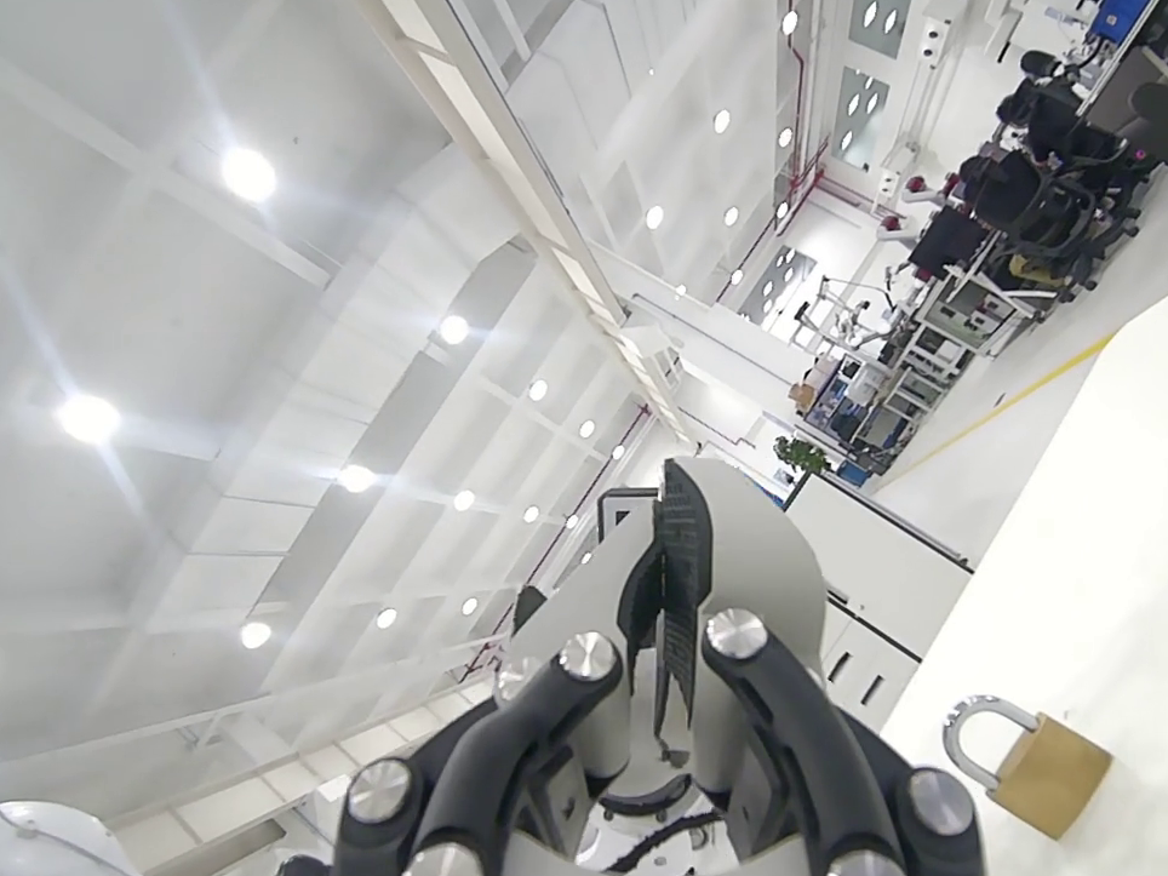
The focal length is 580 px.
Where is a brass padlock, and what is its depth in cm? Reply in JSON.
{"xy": [1045, 780], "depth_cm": 23.8}
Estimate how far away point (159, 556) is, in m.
3.158
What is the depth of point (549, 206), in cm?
362.7
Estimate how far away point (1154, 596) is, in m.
0.269
